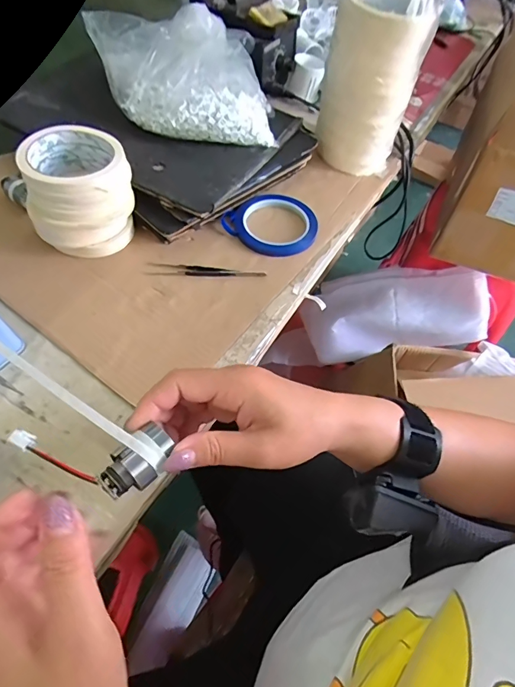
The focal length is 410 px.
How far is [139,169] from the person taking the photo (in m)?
0.480

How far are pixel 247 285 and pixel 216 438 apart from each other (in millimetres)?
242

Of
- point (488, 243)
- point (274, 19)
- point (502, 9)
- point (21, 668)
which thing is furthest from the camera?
point (502, 9)

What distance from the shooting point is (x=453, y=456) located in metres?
0.312

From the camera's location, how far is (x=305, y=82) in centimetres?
63.8

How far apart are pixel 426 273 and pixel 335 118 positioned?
490 millimetres

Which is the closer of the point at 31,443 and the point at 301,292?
the point at 31,443

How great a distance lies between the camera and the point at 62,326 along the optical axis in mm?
413

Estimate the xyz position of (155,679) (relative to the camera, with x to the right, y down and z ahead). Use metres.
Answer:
(-0.116, 0.382, 0.466)

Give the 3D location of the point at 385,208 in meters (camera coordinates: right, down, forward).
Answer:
(0.452, -0.477, 1.446)

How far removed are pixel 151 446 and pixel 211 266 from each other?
275mm

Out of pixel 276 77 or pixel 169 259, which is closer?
pixel 169 259

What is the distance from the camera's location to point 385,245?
0.715 meters

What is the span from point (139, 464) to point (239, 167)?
38.7cm

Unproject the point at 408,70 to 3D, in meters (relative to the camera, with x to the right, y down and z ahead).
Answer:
(0.175, -0.316, 0.475)

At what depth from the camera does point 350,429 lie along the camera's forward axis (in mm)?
270

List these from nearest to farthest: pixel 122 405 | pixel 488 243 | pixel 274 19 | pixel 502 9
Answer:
pixel 122 405, pixel 274 19, pixel 488 243, pixel 502 9

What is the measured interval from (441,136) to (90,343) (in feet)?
6.004

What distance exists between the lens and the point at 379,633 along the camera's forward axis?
0.952ft

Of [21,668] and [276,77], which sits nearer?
[21,668]

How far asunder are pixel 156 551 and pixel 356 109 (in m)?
0.981

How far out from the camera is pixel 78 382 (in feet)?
1.257

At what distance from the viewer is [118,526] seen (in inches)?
12.63
